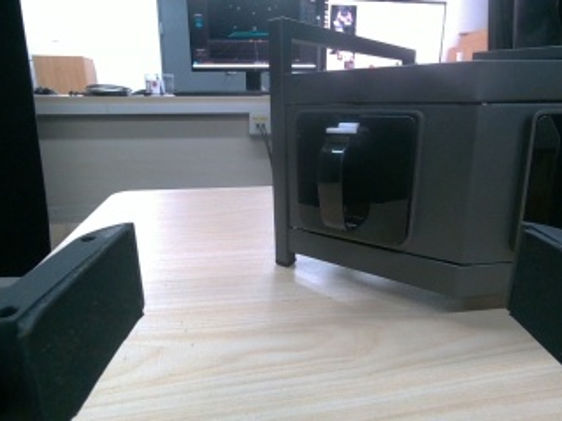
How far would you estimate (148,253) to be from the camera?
371 mm

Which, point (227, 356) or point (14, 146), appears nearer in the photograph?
point (227, 356)

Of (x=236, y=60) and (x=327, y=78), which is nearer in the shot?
(x=327, y=78)

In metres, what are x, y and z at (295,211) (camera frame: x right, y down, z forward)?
(0.012, 0.001, 0.310)

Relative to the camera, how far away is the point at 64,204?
1536 millimetres

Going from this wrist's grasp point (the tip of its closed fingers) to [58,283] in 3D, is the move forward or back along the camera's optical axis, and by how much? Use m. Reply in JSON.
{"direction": "back", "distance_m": 0.047}

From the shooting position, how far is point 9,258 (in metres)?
1.26

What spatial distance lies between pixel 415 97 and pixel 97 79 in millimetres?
3964

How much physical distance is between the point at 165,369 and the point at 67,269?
163 mm

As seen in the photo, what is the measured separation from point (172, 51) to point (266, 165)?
2507 millimetres

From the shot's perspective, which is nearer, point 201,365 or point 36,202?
point 201,365

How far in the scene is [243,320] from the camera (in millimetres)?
260

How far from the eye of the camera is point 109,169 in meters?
1.53

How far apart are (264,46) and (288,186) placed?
172.9 cm

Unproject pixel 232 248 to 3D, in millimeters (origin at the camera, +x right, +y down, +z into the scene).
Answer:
(-48, 38, 385)

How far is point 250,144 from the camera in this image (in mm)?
1619

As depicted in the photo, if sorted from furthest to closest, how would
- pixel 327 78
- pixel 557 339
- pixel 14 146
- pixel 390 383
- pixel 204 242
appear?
pixel 14 146 → pixel 204 242 → pixel 327 78 → pixel 390 383 → pixel 557 339

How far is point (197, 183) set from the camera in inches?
63.89

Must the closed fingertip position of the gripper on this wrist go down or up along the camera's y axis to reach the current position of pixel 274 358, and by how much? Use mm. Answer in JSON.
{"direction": "down", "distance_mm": 78}

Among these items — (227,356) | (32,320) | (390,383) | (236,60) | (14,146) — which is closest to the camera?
(32,320)

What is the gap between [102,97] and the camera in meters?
1.46

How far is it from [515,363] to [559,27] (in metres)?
1.59

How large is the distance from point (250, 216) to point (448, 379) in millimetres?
323

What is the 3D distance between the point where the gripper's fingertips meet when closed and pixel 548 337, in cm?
6.0

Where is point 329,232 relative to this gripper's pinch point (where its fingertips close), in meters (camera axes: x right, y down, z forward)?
(0.026, 0.009, 0.181)

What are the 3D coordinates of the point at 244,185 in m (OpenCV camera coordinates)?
(-0.156, -0.110, 1.664)

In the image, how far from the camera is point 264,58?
1.86 metres
